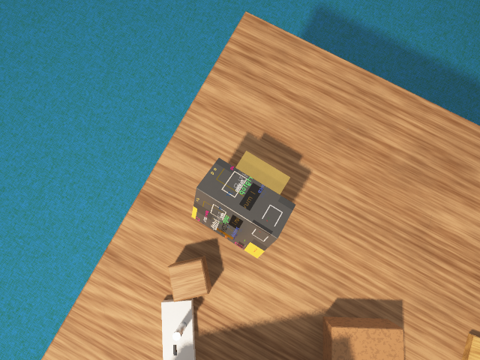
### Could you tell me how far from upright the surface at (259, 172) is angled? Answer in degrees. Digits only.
90

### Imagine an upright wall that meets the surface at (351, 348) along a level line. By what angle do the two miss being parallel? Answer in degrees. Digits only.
90

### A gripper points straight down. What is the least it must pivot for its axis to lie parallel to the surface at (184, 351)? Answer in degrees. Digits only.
90

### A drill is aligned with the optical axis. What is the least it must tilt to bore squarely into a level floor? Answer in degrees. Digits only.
8

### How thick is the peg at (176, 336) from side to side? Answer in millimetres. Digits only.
9

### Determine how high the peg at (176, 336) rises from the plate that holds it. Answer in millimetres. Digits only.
39

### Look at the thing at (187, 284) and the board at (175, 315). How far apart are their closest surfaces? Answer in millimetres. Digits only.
5

